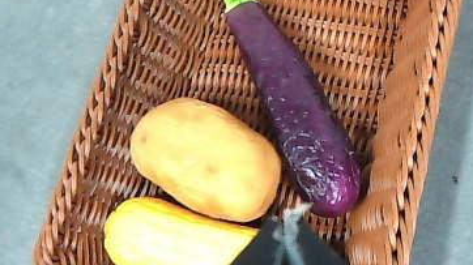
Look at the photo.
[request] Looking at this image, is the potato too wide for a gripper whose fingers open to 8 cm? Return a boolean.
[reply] False
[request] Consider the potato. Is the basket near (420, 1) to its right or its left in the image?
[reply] right
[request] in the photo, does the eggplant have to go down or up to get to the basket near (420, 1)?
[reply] up
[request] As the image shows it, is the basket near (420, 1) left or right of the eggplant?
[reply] right
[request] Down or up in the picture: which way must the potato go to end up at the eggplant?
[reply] up
